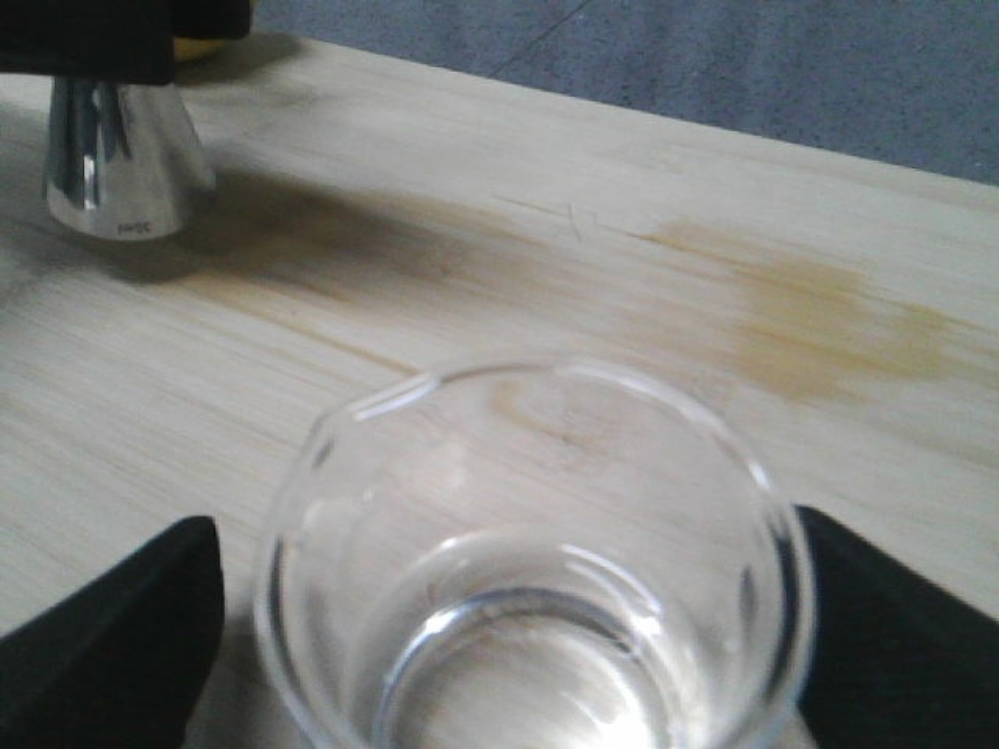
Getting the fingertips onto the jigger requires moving 8.8 centimeters left, 4.7 centimeters up and 8.7 centimeters forward.
